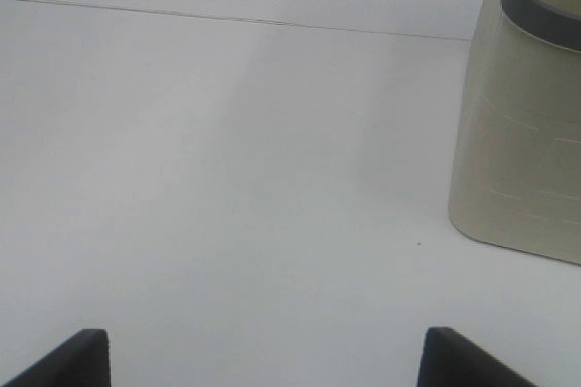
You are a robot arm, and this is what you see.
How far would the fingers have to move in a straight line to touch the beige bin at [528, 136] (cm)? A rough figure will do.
approximately 33 centimeters
